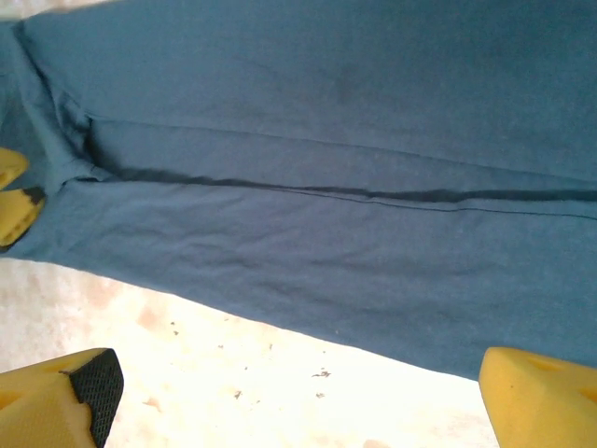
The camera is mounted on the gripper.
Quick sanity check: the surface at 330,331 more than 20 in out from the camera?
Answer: no
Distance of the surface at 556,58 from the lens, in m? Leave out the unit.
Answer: 0.170
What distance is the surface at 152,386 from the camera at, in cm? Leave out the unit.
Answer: 33.5
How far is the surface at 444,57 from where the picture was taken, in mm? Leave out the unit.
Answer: 193
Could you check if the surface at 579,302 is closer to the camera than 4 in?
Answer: no
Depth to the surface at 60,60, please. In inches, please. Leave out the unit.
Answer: 13.9
